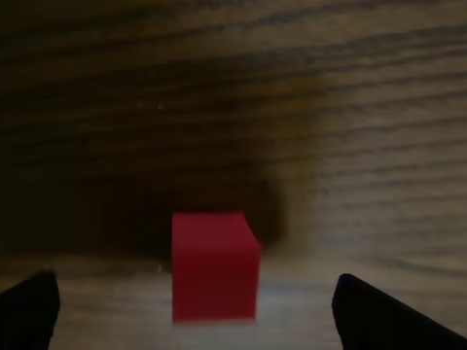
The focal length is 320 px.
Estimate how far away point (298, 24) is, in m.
0.104
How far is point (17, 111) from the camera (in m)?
0.104
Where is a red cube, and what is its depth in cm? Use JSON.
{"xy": [214, 264], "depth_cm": 9.2}
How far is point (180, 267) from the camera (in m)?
0.091
